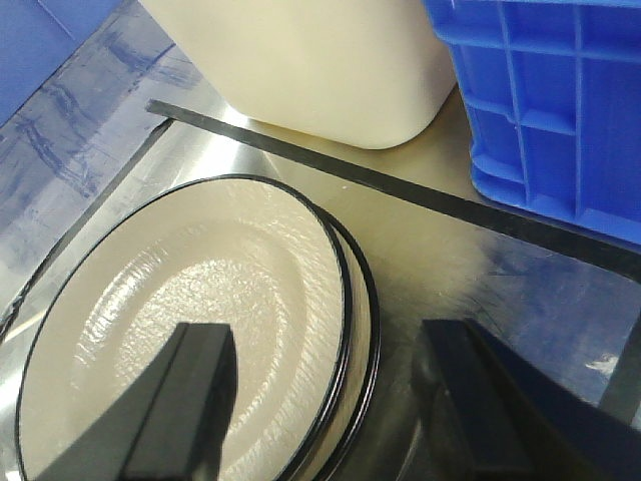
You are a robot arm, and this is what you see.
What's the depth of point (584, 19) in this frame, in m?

about 0.176 meters

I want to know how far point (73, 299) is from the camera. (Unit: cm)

about 33.6 centimeters

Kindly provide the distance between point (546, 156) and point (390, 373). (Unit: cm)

about 15.1 centimeters

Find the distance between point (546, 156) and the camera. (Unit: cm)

about 26.6 centimeters

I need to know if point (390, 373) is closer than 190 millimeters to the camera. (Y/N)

N

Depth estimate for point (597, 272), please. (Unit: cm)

about 28.1 centimeters

